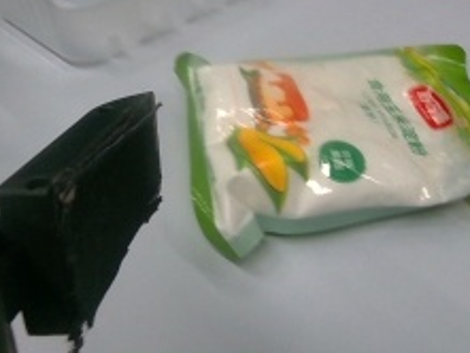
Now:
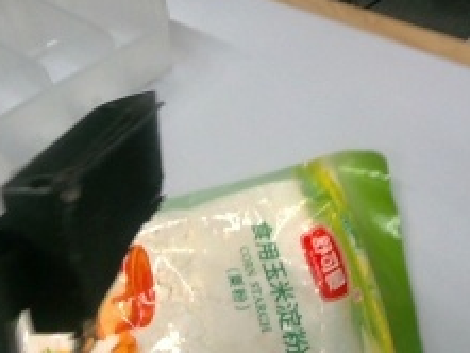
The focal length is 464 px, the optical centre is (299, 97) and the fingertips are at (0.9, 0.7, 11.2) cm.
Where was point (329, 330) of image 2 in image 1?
[441, 145]
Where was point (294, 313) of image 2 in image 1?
[412, 132]
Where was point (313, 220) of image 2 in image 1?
[416, 81]
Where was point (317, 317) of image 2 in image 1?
[430, 137]
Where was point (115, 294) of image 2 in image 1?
[278, 100]
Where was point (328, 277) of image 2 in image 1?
[434, 116]
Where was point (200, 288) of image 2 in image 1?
[339, 107]
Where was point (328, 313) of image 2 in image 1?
[437, 136]
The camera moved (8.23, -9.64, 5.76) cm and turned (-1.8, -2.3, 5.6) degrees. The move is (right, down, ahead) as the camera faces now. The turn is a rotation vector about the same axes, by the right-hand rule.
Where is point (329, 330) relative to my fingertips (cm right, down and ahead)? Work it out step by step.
Same point in image 1: (441, 145)
Lens distortion: small
Corrected for the turn = (441, 145) rotated by (1.8, 2.3, -5.6) degrees = (465, 116)
Parallax in y = 116 - 330 = -214 px
Pixels from centre = 116 - 97 = 19 px
Depth = (focal length * move down - pixels from centre * move ahead) / parallax = (464 * (-9.64) - 19 * 5.76) / (-214) = (-4472.96 - 109.44) / (-214) = -4582.4 / (-214) = 21.4 cm
Right of the camera: about 1.4 cm
Down from the camera: about 10.9 cm
Offset = (right, down, depth) - fingertips = (1.4, 10.9, 21.4) - (0.9, 0.7, 11.2) = (0.5, 10.2, 10.2) cm
Would closing now pinch that exact spot? no
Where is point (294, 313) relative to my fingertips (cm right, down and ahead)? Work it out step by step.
Same point in image 1: (412, 132)
Lens distortion: small
Corrected for the turn = (412, 132) rotated by (1.8, 2.3, -5.6) degrees = (434, 105)
Parallax in y = 105 - 313 = -208 px
Pixels from centre = 105 - 97 = 8 px
Depth = (focal length * move down - pixels from centre * move ahead) / parallax = (464 * (-9.64) - 8 * 5.76) / (-208) = (-4472.96 - 46.08) / (-208) = -4519.04 / (-208) = 21.7 cm
Right of the camera = (x - centre x) * depth / focal length = (294 - 299) * 21.7 / 464 = -0.2 cm
Down from the camera = (y - centre y) * depth / focal length = (313 - 97) * 21.7 / 464 = 10.1 cm
Offset = (right, down, depth) - fingertips = (-0.2, 10.1, 21.7) - (0.9, 0.7, 11.2) = (-1.1, 9.4, 10.5) cm
Would closing now pinch that exact spot? no
